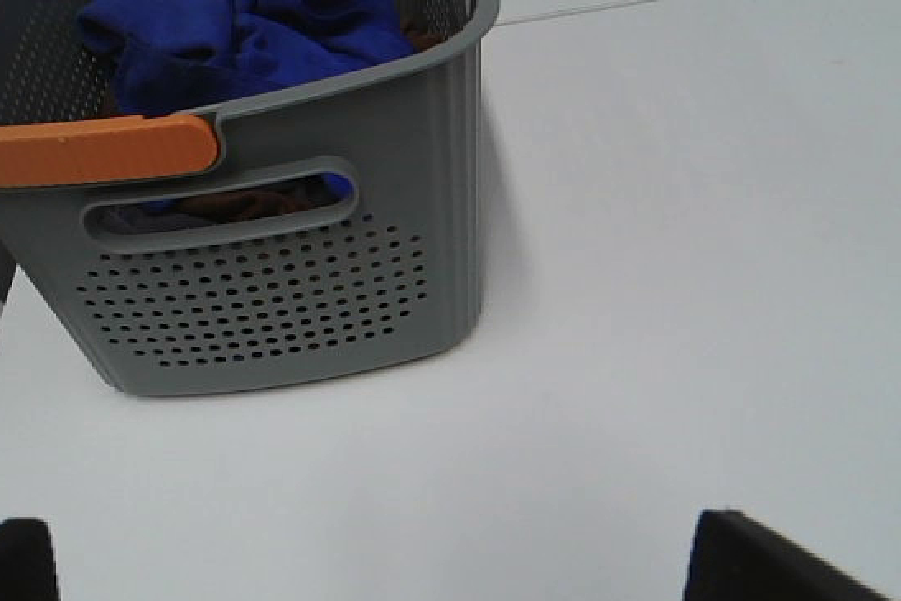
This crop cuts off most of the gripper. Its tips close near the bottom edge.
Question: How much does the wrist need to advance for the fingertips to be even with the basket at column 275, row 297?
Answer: Approx. 29.0 cm.

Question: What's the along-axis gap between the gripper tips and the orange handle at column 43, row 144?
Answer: Approx. 22.7 cm.

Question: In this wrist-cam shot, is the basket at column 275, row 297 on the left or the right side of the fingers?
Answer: Left.

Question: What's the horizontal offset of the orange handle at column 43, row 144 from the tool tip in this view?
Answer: Left 12.4 cm.

